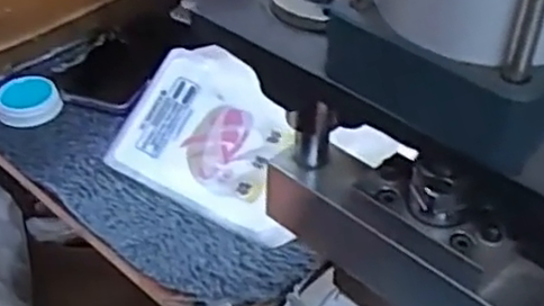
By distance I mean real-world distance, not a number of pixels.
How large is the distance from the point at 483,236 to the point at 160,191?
358 millimetres

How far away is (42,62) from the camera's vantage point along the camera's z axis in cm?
80.8

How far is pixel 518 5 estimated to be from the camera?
0.884 feet

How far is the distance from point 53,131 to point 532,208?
1.791 ft

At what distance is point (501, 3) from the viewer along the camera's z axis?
274 mm

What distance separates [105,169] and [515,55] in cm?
47.9

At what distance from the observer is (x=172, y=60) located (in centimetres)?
72.4

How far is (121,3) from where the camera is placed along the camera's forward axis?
0.86m

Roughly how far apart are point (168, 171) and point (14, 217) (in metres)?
0.46

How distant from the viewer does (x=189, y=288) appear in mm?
594

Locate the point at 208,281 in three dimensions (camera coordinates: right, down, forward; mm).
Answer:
(-49, 100, 597)

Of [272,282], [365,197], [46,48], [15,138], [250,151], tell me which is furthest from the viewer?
[46,48]

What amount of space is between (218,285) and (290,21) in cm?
28.5

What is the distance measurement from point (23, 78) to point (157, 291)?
0.996 feet

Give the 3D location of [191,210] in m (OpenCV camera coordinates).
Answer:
(-0.069, 0.050, 0.656)

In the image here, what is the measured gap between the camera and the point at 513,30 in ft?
0.90

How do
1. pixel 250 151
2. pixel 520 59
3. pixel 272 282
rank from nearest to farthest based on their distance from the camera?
1. pixel 520 59
2. pixel 272 282
3. pixel 250 151

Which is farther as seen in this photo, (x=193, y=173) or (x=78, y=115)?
(x=78, y=115)

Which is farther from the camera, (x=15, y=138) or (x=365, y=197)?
(x=15, y=138)

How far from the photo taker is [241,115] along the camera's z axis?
0.69 m

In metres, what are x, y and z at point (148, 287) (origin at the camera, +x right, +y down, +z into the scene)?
(-0.097, 0.106, 0.603)

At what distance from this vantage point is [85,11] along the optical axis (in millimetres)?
828

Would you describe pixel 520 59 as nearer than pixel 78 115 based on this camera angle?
Yes
